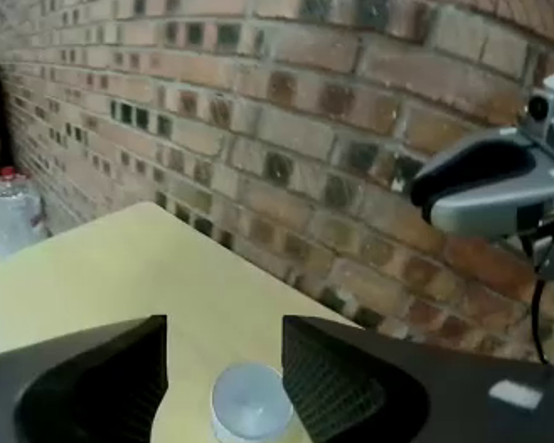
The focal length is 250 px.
Operator: For this photo, is pixel [351, 270] or the plastic bottle at [17, 211] closer to the camera?
Robot: Pixel [351, 270] is closer.
Operator: Compute the norm of the vector from pixel [12, 194] to pixel [177, 366]. [millimeters] Roughly is fine.
Robot: Best guess: 1325 mm.
Operator: camera to the cup at [250, 403] distance pls
[millimeters] Roughly is fine.
Robot: 221 mm or so.
Operator: From where the camera stands, is pixel [36, 42] or pixel [177, 366] closer?
Robot: I'd say pixel [177, 366].
Operator: What is the distance between the camera and pixel [12, 194], in millimeters? Roughly is fine.
Robot: Somewhere near 833 mm.
Operator: From the camera, how far is pixel [241, 155], in millimeters? Roughly is fine.
Robot: That's 414 mm.
